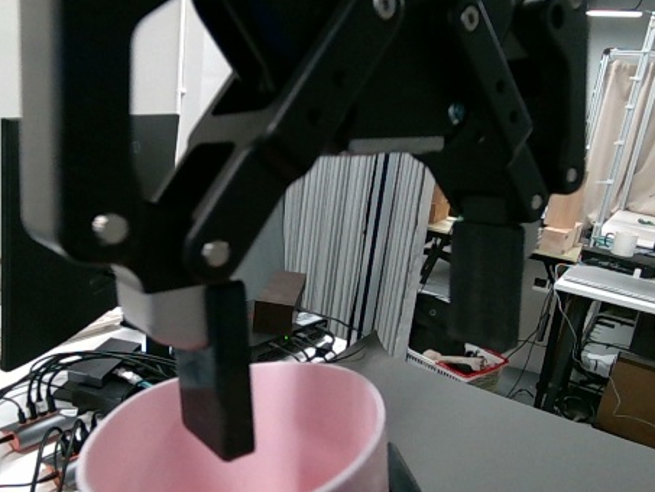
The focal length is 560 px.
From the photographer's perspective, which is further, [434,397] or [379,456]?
[434,397]

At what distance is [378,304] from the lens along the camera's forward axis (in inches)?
49.54

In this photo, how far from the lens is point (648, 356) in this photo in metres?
2.688

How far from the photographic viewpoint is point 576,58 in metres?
0.176

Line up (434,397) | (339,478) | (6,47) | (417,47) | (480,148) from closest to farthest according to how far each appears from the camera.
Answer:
(339,478) < (417,47) < (480,148) < (434,397) < (6,47)

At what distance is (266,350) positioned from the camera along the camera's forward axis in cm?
108.8

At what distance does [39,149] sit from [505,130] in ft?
0.383

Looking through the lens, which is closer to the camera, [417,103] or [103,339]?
[417,103]

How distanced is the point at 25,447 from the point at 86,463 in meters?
0.772

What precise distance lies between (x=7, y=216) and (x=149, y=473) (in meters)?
0.600

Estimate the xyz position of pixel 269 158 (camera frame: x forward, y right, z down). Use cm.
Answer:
(11.3, -1.2, -1.7)

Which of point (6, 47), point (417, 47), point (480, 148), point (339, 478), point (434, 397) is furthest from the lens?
point (6, 47)

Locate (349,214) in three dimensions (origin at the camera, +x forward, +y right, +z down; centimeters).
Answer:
(132.9, 4.9, -7.1)

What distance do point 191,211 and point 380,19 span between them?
0.057 m

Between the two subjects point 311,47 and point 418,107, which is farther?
point 418,107

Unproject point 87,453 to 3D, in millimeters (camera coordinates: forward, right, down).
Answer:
(125, -56, 49)

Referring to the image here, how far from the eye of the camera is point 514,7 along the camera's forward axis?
16.8 cm

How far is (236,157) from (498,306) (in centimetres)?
11.6

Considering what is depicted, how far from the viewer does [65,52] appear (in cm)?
8.8

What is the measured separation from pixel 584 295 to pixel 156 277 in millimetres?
2122

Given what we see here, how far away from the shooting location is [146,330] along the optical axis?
115 mm

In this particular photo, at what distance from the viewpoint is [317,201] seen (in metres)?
1.397

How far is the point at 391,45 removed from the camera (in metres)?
0.134
